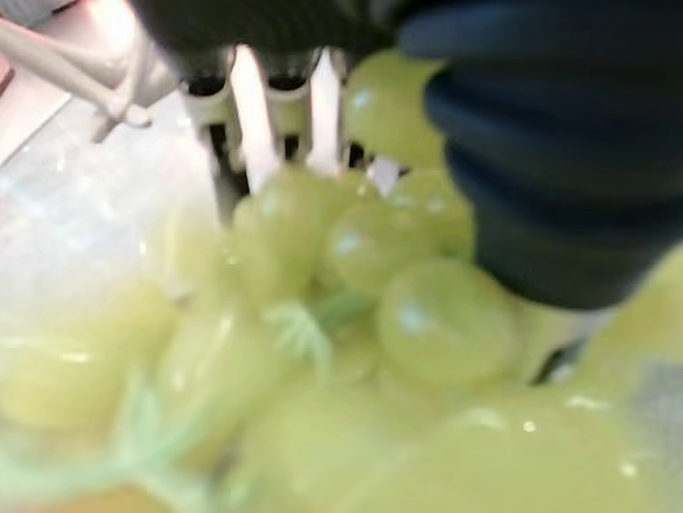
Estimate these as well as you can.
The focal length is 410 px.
The depth of pixel (650, 347) is 10.5cm.
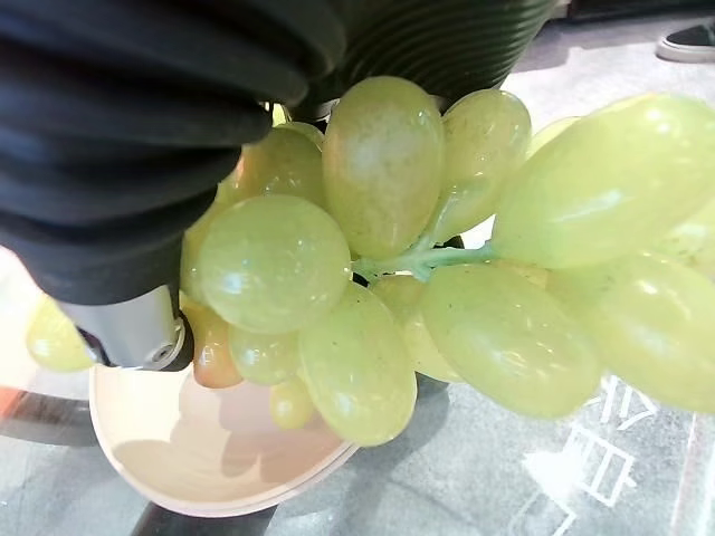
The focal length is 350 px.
The depth of pixel (303, 267) is 7.6cm.
